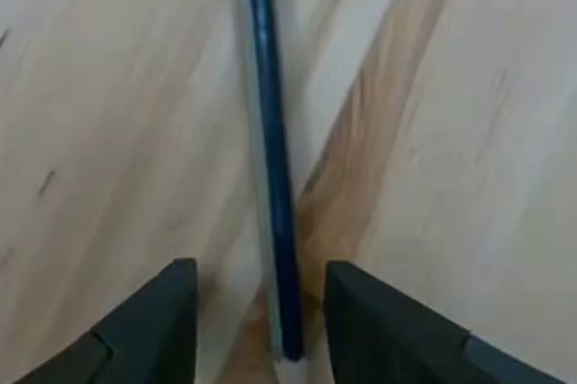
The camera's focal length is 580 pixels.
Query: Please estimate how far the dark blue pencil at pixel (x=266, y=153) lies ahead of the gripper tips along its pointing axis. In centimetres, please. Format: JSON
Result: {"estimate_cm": 0.6}
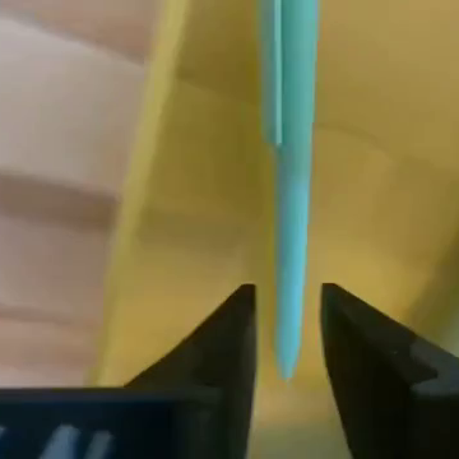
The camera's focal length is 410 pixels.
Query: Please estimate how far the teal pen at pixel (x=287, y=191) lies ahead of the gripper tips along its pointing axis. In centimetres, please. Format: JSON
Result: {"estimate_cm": 2.2}
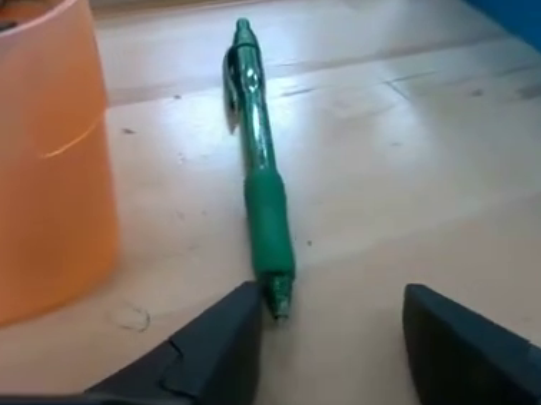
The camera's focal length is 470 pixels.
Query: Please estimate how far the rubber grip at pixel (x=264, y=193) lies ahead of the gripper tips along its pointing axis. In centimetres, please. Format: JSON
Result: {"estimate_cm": 2.1}
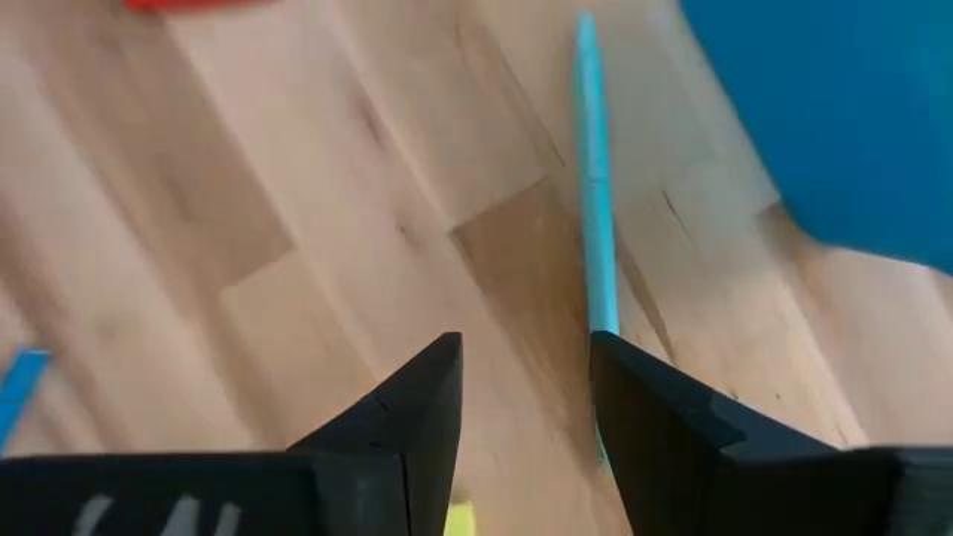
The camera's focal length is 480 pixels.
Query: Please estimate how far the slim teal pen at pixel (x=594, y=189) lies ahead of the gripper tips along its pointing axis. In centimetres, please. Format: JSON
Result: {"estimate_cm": 4.9}
